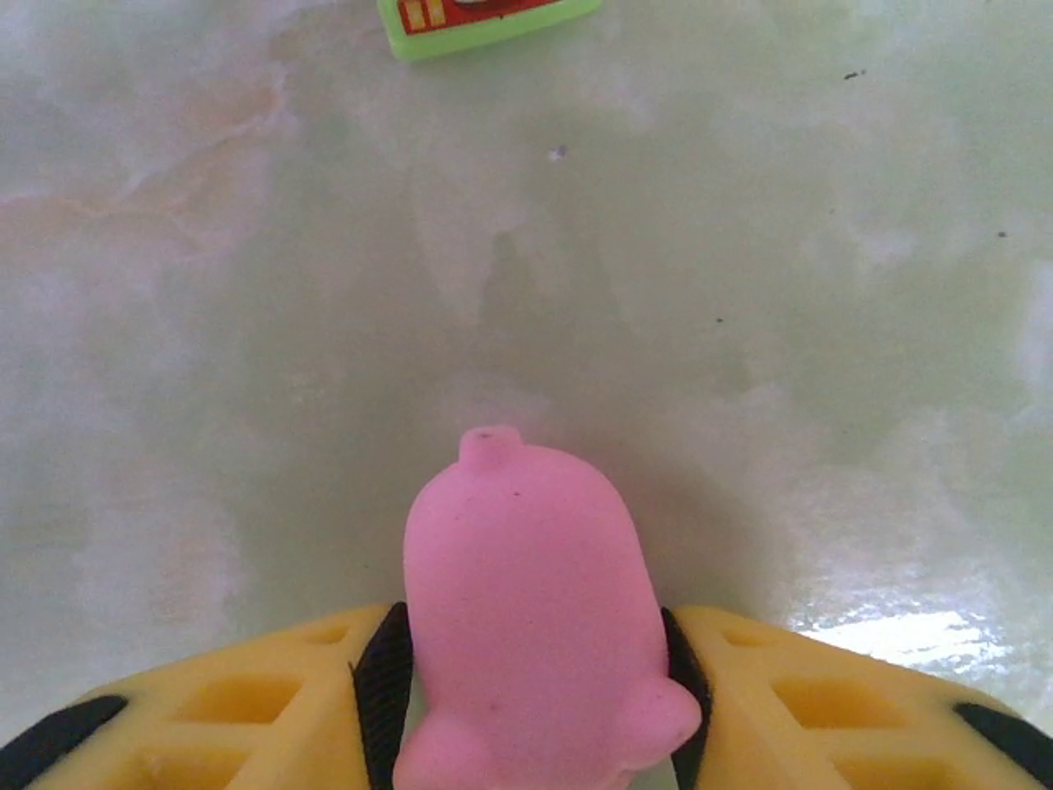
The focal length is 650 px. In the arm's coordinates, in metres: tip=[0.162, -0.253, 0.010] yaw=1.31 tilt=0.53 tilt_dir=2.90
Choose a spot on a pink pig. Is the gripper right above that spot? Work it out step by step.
Pink pig: pixel (538, 634)
Where the gripper would land: (533, 596)
Error right in the image ≈ 0.001 m
Error up in the image ≈ 0.000 m
Image right, in the arm's axes = (cos(yaw), sin(yaw)) = (cos(1.31), sin(1.31)) = (0.258, 0.966)
Image up, in the arm's axes = (-sin(yaw), cos(yaw)) = (-0.966, 0.258)
Move = error right · image right + error up · image up = 0.001 · (0.258, 0.966) + 0.000 · (-0.966, 0.258) = (0.000, 0.001) m
Target = tip + move = (0.162, -0.253) + (0.000, 0.001) = (0.162, -0.252) m
Distance to move = √(0.000² + 0.001²) = 0.001 m
Lined up (within 0.02 m)? 0.001 < 0.02, so yes
